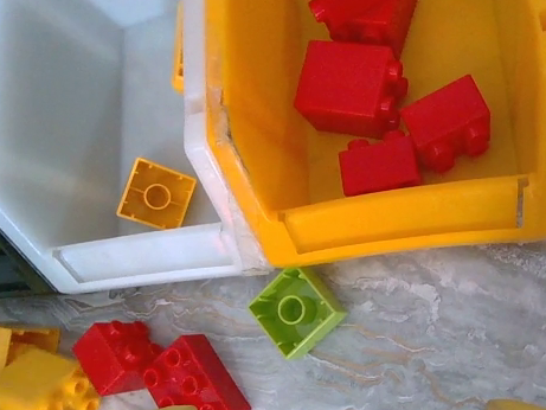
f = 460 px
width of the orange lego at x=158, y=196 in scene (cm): 3
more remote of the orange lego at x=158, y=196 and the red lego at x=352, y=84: orange lego
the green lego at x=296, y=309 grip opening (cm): 3
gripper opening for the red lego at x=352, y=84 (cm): 5
